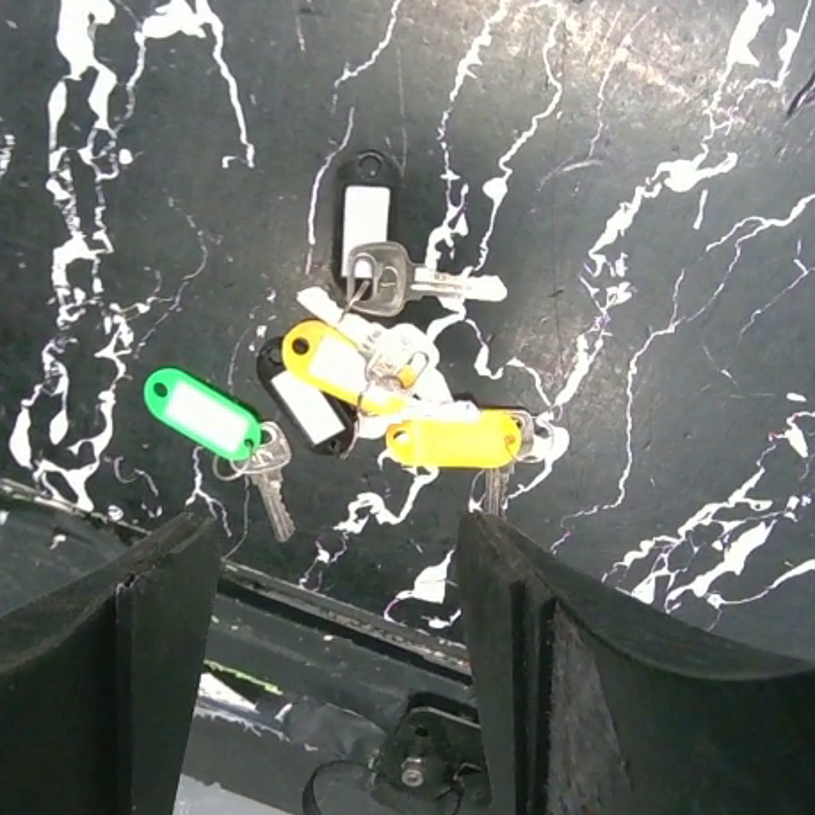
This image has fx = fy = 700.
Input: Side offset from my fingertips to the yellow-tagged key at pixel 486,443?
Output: 5.8 cm to the right.
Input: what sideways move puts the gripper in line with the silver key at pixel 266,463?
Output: 2.4 cm to the left.
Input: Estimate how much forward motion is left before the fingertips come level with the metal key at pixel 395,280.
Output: 10.6 cm.
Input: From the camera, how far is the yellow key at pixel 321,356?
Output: 24.7 cm.
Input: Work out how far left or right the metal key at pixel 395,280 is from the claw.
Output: 2.5 cm to the right.
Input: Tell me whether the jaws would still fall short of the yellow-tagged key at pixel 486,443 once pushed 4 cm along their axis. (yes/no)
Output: Yes.
